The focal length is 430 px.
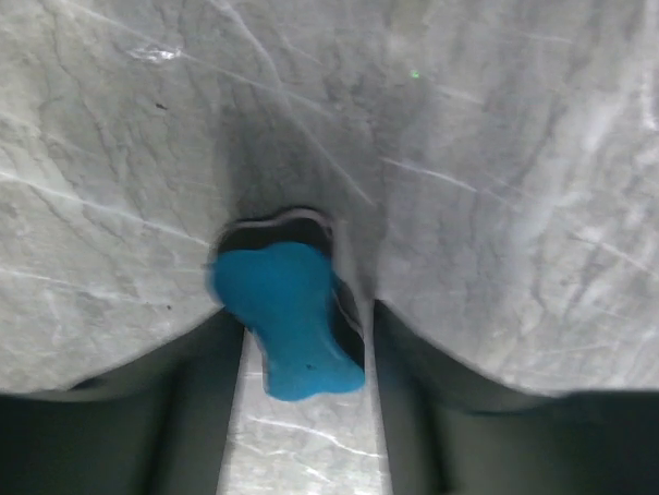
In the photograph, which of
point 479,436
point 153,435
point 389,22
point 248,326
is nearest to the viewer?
point 479,436

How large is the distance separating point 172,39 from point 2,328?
125 mm

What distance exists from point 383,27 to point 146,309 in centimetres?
11.8

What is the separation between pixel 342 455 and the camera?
22.3 centimetres

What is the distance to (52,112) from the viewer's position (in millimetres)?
106

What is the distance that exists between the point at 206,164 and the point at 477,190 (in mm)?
79

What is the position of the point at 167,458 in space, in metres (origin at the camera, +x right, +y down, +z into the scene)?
(-0.029, 0.037, 0.074)

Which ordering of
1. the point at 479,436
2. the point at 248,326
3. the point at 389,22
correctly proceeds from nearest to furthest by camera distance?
the point at 479,436 → the point at 389,22 → the point at 248,326

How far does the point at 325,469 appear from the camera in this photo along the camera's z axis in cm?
23.1

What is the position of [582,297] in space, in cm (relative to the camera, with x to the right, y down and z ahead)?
(9.5, 1.9, 16.0)

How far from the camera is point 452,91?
110mm

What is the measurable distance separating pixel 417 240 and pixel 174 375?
0.09 metres

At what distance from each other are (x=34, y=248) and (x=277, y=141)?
85 mm

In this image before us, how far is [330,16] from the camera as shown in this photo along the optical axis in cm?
9.8

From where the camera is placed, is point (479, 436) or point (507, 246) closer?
point (479, 436)

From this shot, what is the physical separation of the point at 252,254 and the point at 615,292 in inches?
5.42

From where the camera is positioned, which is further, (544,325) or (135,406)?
(544,325)

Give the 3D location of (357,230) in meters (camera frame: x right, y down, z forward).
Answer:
(0.009, -0.005, 0.135)

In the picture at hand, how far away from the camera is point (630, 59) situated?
0.11m

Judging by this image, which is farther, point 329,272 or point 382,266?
point 382,266

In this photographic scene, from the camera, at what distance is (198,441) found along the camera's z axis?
9.3cm

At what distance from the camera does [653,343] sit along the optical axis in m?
0.18

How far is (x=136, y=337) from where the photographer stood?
6.22 inches
